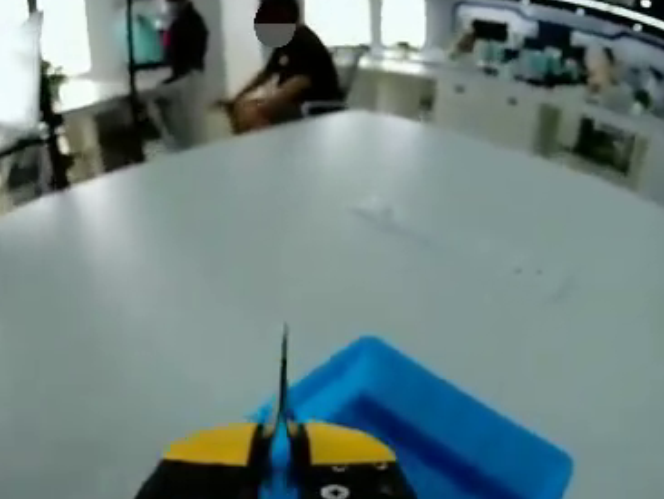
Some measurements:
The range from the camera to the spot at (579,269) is 438 mm.
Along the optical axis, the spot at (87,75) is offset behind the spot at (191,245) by 2637 mm.
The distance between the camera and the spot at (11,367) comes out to 251 mm.
